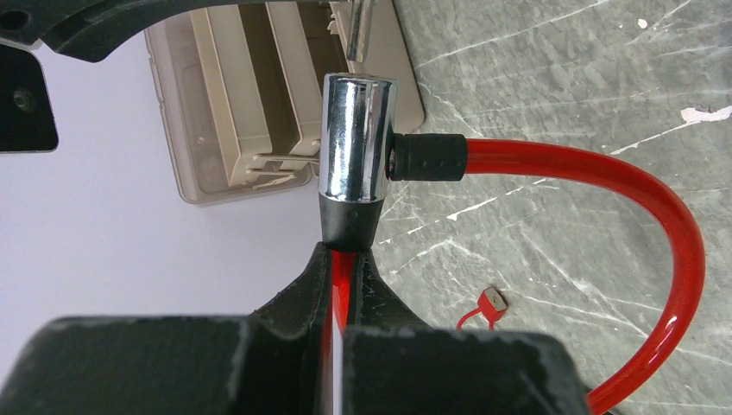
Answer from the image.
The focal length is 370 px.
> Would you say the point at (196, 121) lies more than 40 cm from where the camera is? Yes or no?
yes
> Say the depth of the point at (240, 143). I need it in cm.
48.1 cm
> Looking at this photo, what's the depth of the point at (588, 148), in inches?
13.3 in
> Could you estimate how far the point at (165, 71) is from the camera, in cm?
65.5 cm
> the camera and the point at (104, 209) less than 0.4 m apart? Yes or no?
no
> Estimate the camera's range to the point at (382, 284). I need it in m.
0.102 m
